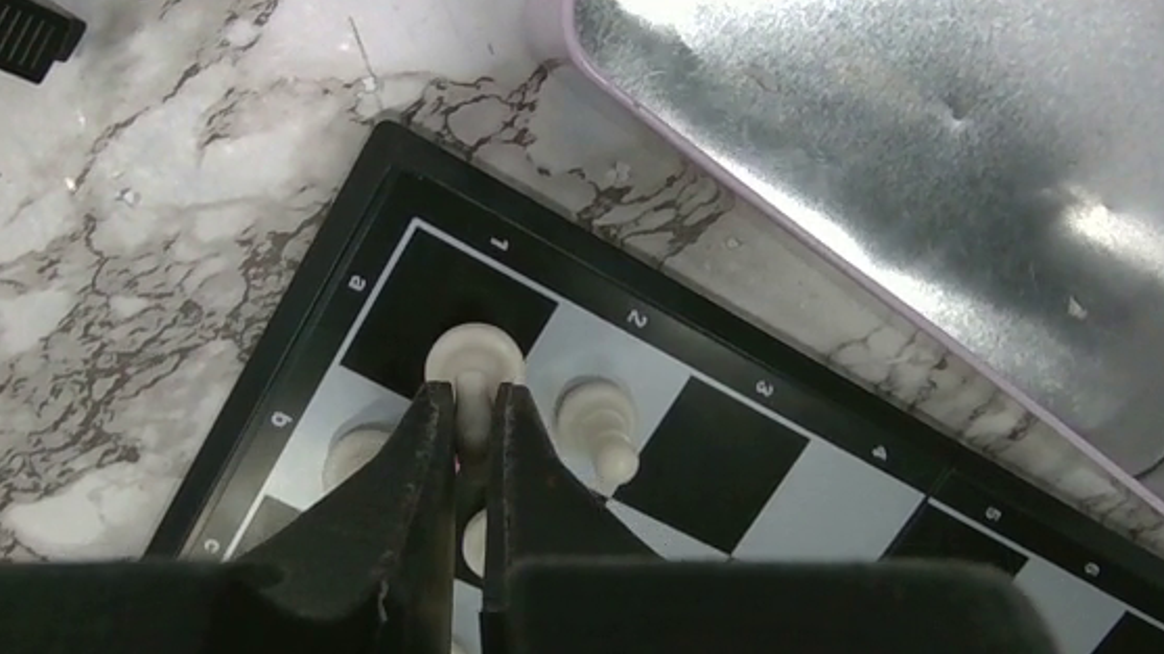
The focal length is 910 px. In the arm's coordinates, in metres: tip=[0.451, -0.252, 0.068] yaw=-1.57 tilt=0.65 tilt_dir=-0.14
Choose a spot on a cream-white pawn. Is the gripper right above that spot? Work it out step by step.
Cream-white pawn: at (596, 408)
Where the gripper would land: (472, 371)
Gap right in the image ≈ 0.025 m
Gap up in the image ≈ -0.012 m
Image right, in the arm's axes = (cos(yaw), sin(yaw)) = (cos(-1.57), sin(-1.57)) = (0.001, -1.000)
Image up, in the arm's axes = (-sin(yaw), cos(yaw)) = (1.000, 0.001)
Move = gap right × image right + gap up × image up = 0.025 × (0.001, -1.000) + (-0.012) × (1.000, 0.001) = (-0.012, -0.025) m
New position = tip + move = (0.451, -0.252) + (-0.012, -0.025) = (0.439, -0.277) m
Distance to move = √((-0.012)² + (-0.025)²) = 0.028 m
Lined up (within 0.02 m)? 0.028 ≥ 0.02, so no
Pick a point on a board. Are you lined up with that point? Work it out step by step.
Board: at (793, 471)
Where the gripper would land: (472, 371)
Gap right in the image ≈ 0.069 m
Gap up in the image ≈ -0.030 m
Image right, in the arm's axes = (cos(yaw), sin(yaw)) = (cos(-1.57), sin(-1.57)) = (0.001, -1.000)
Image up, in the arm's axes = (-sin(yaw), cos(yaw)) = (1.000, 0.001)
Move = gap right × image right + gap up × image up = 0.069 × (0.001, -1.000) + (-0.030) × (1.000, 0.001) = (-0.030, -0.069) m
New position = tip + move = (0.451, -0.252) + (-0.030, -0.069) = (0.421, -0.321) m
Distance to move = √((-0.030)² + (-0.069)²) = 0.075 m
Lined up (within 0.02 m)? 0.075 ≥ 0.02, so no
